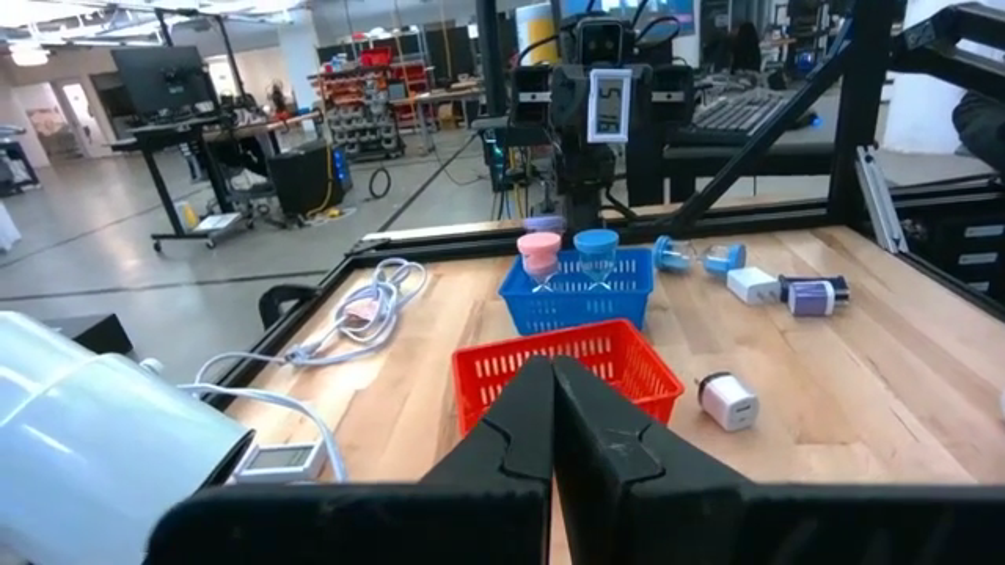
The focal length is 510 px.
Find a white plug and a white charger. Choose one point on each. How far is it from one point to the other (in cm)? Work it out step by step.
White plug: pixel (756, 287), depth ≈ 53.0 cm
White charger: pixel (730, 402), depth ≈ 36.5 cm
Gap in the image plane ≈ 12.9 cm
Depth gap = 53.0 − 36.5 = 16.5 cm
Distance = √(gap in the image plane² + depth gap²) = √(12.9² + 16.5²) = 20.9 cm
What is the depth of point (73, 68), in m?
4.616
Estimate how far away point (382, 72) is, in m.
4.737
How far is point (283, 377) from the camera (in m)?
0.526
